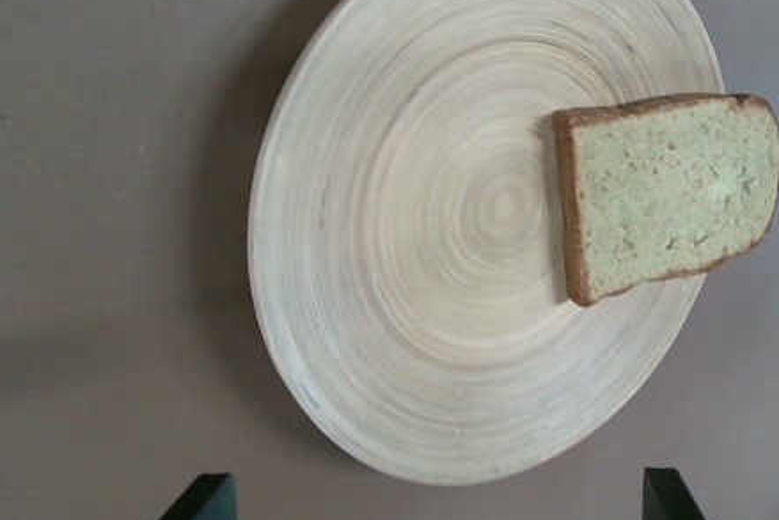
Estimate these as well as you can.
Left or right of the gripper: the bread located at [668, 180]?

right

wrist cam says up or down from the tool axis for the bread located at [668, 180]?

up

How far does the TCP still need to travel forward to reach the level of the round wooden plate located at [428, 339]? Use cm.

20.5

Question for the scene: gripper goes 10 centimetres ahead in its facing direction — is the bread located at [668, 180] still beyond it? (Y/N)

Y

how far left-right is the round wooden plate relative to the hand
Use cm. Positive means right.

-2.1

